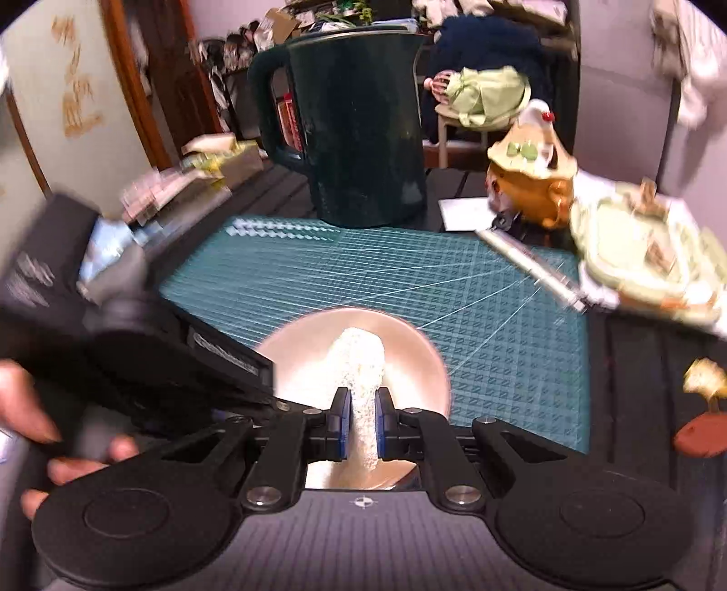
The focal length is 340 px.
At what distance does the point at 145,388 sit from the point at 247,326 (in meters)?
0.184

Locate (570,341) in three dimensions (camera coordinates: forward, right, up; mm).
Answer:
(236, 165, -20)

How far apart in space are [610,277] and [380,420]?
279 mm

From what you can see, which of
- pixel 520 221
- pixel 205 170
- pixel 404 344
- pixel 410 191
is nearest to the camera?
pixel 404 344

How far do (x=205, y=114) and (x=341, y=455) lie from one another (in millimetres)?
2401

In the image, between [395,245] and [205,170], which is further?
[205,170]

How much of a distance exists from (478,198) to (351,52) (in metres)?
0.249

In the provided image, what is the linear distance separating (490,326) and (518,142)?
0.216 meters

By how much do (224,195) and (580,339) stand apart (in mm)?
560

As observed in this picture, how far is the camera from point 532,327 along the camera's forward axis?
253mm

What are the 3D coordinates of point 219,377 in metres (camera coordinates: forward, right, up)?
(0.128, -0.060, -0.025)

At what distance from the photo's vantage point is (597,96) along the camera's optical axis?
3.361ft

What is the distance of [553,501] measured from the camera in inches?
1.86

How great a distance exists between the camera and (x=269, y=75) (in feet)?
1.052

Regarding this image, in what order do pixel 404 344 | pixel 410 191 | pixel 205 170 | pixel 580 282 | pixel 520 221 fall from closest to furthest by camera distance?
pixel 404 344 < pixel 580 282 < pixel 520 221 < pixel 410 191 < pixel 205 170

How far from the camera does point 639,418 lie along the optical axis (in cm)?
17.9

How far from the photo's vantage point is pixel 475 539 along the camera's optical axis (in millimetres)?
43

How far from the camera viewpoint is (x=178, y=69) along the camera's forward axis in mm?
1719

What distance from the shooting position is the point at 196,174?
0.478 metres

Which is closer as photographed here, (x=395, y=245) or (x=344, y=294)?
(x=344, y=294)

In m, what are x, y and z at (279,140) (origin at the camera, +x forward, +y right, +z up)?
(0.394, -0.114, 0.233)

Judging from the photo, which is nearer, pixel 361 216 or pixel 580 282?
pixel 580 282

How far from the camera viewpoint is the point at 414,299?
0.296 meters
